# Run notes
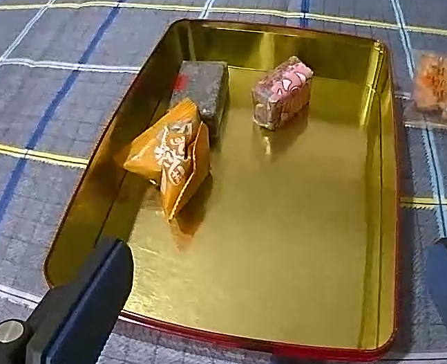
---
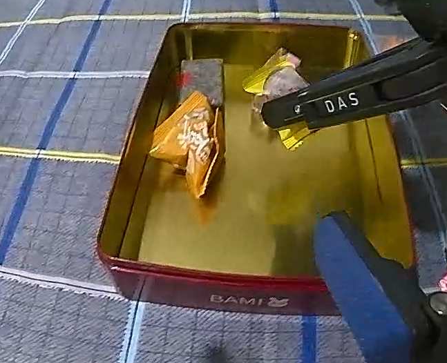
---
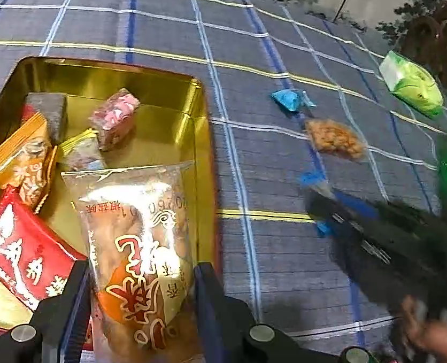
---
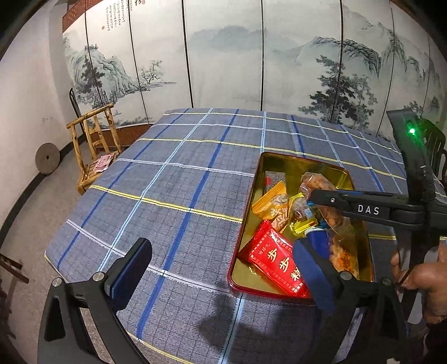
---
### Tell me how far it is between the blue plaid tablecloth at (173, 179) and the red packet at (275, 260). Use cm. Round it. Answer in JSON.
{"estimate_cm": 24}

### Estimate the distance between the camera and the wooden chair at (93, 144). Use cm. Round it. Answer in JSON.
{"estimate_cm": 97}

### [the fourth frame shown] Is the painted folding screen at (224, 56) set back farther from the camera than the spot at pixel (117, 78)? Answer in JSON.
{"estimate": false}

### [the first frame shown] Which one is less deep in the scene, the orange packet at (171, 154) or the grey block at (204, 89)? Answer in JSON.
{"estimate": "orange packet"}

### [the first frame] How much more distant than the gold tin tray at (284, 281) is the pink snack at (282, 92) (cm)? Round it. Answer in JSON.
{"estimate_cm": 5}

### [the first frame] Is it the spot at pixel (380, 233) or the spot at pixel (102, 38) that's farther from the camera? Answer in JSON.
{"estimate": "spot at pixel (102, 38)"}

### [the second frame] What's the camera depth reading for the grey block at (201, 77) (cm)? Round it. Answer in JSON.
{"estimate_cm": 34}

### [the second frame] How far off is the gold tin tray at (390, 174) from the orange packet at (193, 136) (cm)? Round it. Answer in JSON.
{"estimate_cm": 14}

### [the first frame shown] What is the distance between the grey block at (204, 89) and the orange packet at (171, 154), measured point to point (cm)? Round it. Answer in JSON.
{"estimate_cm": 7}

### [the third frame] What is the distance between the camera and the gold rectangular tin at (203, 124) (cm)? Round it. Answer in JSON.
{"estimate_cm": 28}

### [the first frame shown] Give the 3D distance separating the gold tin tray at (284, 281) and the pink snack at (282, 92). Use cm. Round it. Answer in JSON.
{"estimate_cm": 13}

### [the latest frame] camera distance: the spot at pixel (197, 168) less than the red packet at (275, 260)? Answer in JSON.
{"estimate": false}

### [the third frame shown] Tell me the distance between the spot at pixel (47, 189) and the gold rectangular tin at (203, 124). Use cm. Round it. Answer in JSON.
{"estimate_cm": 14}

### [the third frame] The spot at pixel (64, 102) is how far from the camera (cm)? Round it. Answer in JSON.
{"estimate_cm": 26}

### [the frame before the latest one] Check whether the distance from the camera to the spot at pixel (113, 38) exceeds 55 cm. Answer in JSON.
{"estimate": false}

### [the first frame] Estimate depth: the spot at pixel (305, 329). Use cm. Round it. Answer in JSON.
{"estimate_cm": 23}

